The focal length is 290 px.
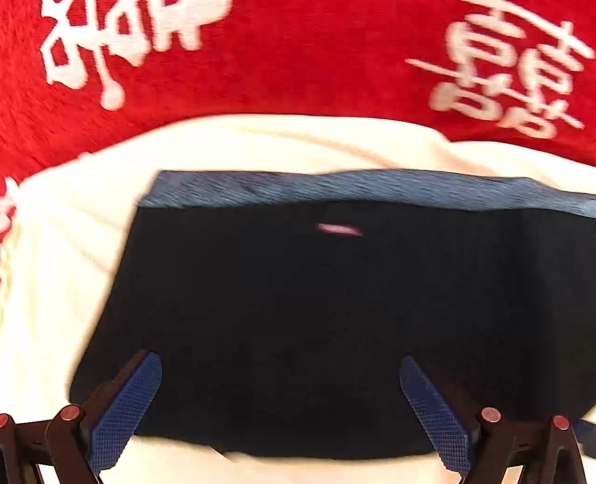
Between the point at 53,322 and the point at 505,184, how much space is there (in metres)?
0.420

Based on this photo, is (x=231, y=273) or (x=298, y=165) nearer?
(x=231, y=273)

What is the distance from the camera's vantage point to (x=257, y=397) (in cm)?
14.5

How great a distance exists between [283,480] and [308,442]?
34 mm

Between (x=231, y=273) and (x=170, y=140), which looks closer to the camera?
(x=231, y=273)

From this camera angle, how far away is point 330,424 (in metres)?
0.137

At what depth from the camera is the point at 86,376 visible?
0.509 ft

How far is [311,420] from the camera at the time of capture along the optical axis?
0.139 m

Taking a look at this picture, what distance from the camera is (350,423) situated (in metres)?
0.137

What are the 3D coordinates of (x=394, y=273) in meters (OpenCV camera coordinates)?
(0.061, 0.019, 0.173)

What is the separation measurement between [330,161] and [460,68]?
156mm

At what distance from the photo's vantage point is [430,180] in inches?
8.06

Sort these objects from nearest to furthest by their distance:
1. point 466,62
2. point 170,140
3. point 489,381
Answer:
1. point 489,381
2. point 466,62
3. point 170,140

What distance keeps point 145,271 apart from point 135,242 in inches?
1.07

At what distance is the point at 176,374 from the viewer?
153 millimetres

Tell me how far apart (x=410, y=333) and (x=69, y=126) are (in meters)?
0.404

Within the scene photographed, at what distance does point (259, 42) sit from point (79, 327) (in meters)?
0.285

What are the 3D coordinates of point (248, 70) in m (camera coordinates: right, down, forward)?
(-0.041, -0.155, 0.225)

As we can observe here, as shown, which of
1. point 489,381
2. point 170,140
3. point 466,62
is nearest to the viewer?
point 489,381

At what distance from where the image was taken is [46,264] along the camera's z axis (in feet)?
0.700

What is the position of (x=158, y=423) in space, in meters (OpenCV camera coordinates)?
(-0.087, 0.113, 0.140)

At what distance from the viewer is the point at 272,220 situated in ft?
0.630

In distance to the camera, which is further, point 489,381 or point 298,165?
point 298,165
